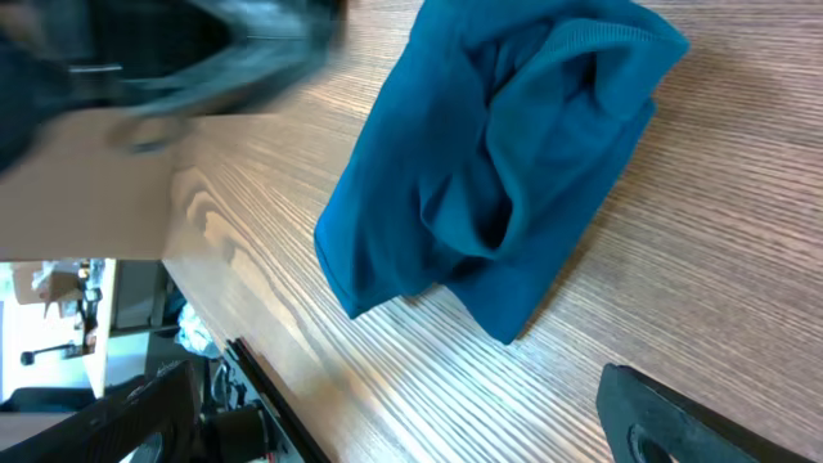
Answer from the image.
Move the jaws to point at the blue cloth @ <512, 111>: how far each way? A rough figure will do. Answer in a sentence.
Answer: Translate 0.06m right and 0.03m up.
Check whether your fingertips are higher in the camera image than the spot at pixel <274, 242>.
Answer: No.
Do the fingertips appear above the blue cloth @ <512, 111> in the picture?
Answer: No.
